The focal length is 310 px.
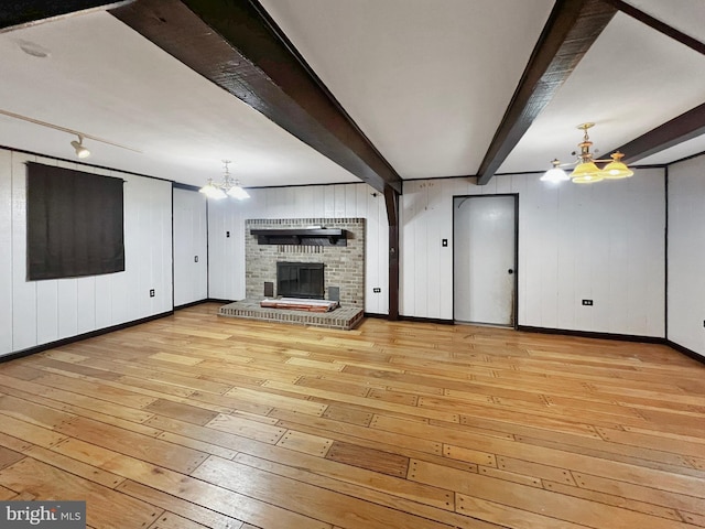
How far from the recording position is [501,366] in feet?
11.1

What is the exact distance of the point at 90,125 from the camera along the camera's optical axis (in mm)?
2680

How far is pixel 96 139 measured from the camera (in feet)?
10.1

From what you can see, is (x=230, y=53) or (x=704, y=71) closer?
(x=230, y=53)

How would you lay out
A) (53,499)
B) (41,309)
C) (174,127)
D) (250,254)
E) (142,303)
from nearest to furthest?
(53,499), (174,127), (41,309), (142,303), (250,254)

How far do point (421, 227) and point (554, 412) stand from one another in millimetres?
3244

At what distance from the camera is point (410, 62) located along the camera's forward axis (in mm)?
1665

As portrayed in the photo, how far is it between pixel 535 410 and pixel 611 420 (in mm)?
517

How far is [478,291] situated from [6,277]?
243 inches

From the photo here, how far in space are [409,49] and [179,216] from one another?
5.74 metres

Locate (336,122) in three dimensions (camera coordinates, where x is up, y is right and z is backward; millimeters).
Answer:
(979, -110, -2162)

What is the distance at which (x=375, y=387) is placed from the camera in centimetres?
291

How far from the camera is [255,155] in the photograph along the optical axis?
359 centimetres

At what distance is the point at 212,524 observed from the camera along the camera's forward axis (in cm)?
153

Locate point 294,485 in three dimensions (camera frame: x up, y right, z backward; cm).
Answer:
(-125, -33, -177)

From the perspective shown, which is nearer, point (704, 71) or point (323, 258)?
point (704, 71)

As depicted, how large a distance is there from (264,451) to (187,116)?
2.51m

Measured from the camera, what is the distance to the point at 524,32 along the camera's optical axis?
142 centimetres

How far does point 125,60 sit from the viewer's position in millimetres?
1665

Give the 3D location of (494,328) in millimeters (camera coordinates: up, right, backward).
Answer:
(-1002, 2202, -4863)

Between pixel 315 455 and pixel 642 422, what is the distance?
96.0 inches

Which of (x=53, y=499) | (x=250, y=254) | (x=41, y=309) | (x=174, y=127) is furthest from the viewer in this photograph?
(x=250, y=254)

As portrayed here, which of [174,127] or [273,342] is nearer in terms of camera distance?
[174,127]
